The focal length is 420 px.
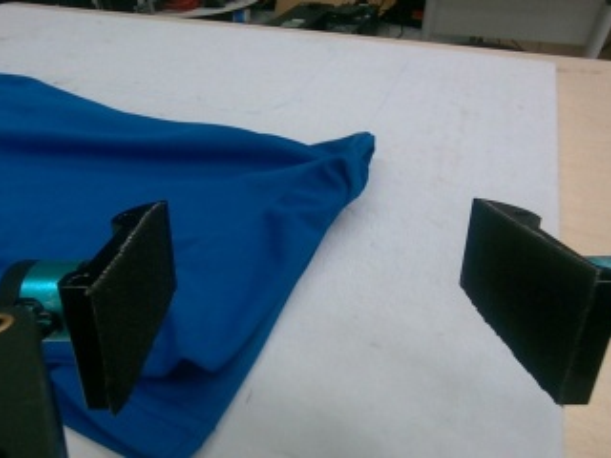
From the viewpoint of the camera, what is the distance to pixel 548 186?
250 millimetres

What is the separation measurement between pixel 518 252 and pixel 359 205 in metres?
0.15

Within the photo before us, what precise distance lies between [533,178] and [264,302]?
0.18 meters

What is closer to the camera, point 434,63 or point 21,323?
point 21,323

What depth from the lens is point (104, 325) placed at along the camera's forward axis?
0.225 ft

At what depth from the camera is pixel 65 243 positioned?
0.686 ft

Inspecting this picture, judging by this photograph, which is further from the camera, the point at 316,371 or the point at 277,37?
the point at 277,37

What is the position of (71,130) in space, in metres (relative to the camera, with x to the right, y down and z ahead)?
(-0.166, -0.070, 0.282)

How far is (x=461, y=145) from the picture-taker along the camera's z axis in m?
0.29

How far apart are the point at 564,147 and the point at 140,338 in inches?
13.02

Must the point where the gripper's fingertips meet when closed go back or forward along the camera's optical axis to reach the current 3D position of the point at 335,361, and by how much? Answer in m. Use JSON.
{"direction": "forward", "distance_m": 0.050}

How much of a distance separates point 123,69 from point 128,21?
19.1 cm

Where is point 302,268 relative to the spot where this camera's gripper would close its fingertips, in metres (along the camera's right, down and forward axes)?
(-0.002, 0.012, 0.080)

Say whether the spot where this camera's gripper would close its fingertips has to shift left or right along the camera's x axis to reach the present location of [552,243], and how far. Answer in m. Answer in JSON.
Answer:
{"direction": "right", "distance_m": 0.045}

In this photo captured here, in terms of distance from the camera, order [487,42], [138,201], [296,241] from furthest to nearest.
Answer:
1. [487,42]
2. [138,201]
3. [296,241]

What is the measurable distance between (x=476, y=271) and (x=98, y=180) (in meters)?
0.23

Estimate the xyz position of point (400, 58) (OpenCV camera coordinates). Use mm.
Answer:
(91, -166, 410)

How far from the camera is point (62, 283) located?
6.7 cm

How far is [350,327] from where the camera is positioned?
0.572 ft

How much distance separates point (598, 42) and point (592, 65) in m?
1.44

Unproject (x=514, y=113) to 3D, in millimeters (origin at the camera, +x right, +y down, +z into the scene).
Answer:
(155, -86, 319)

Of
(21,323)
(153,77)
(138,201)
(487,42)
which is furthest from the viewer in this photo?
(487,42)

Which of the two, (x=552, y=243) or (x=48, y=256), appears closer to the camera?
(x=552, y=243)

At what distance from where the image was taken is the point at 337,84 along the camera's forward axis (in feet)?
1.20

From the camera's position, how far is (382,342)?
0.555 feet

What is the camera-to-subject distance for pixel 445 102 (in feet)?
1.10

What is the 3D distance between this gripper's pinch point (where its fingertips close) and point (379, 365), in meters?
0.07
